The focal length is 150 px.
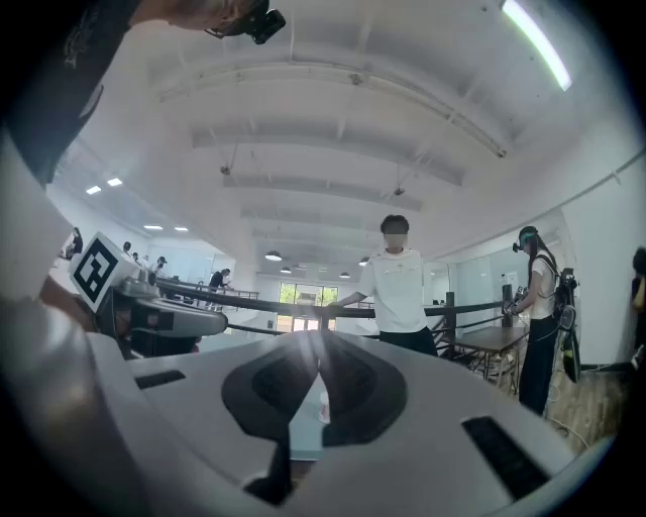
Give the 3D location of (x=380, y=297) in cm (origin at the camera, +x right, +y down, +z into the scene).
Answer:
(44.6, 32.5, 112.5)

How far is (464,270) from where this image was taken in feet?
9.64

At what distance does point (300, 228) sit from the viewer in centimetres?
536.7

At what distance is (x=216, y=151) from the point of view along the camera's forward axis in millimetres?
2427

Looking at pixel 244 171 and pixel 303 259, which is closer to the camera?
pixel 244 171

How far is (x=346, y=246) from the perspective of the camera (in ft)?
20.07

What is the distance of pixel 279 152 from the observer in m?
2.67

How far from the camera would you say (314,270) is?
267.13 inches

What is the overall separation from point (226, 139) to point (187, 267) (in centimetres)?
488.6

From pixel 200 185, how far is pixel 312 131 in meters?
2.98

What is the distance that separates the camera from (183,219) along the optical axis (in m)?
2.94

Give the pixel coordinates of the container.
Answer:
(323, 403)

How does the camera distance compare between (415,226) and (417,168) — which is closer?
(417,168)

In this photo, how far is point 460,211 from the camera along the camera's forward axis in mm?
2523

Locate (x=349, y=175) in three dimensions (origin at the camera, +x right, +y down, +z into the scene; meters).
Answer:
(0.606, -1.819, 3.178)

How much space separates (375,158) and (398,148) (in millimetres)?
453

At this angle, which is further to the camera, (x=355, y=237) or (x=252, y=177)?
(x=355, y=237)

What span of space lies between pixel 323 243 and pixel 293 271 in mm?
1885
